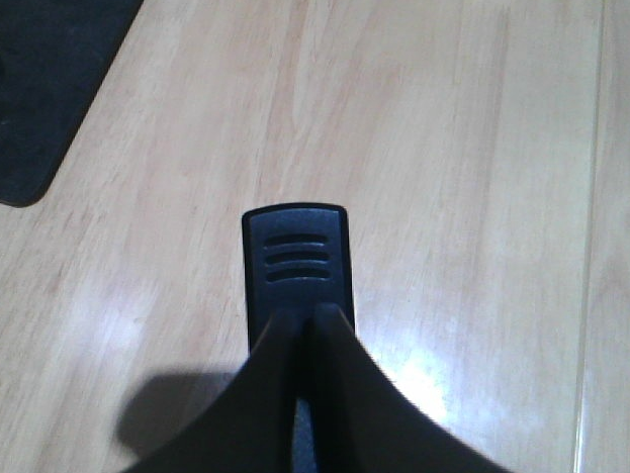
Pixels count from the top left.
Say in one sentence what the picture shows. The picture shows a dark gripper over a long, dark object on a light wooden surface, with part of a black flat item in the upper left corner.
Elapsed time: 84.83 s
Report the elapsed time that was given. The elapsed time is 84.83 s.
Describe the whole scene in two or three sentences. A dark, elongated object with three curved ridges or slots near one end lies on a light wood-grain surface. The dark tip of the gripper covers part of it from the bottom of the view, and light reflects off the surface nearby. Part of another flat black item with a rounded corner is visible at the upper left.
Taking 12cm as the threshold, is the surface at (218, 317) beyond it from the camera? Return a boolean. true
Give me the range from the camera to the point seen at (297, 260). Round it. approximately 14cm
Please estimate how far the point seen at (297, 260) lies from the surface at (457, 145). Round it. approximately 15cm
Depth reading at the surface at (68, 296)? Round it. approximately 24cm
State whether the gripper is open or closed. It looks closed.
